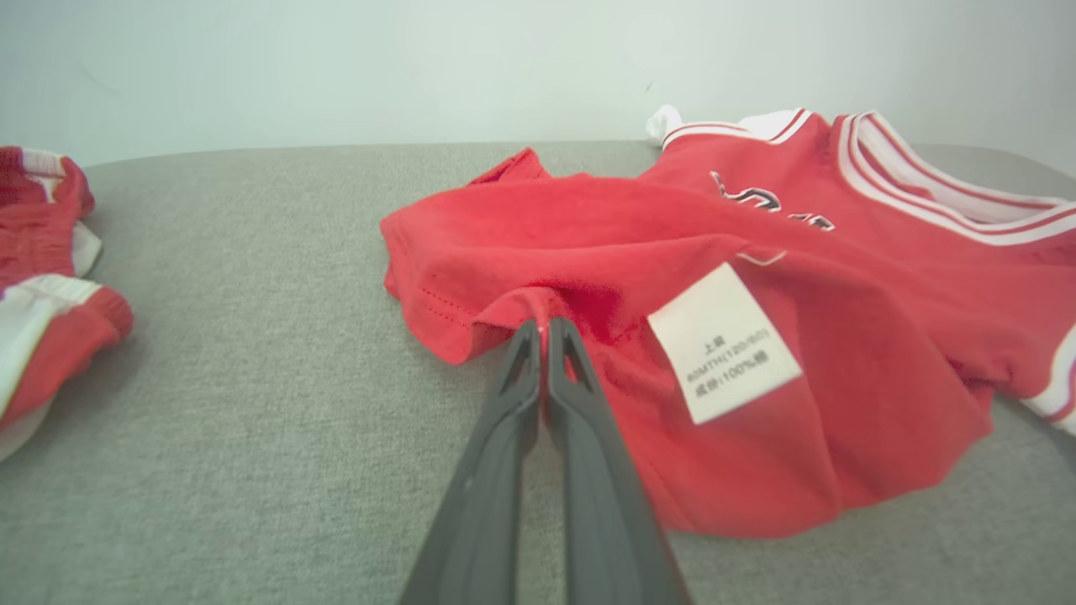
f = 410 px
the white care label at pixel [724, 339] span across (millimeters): 26
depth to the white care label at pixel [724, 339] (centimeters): 10.1
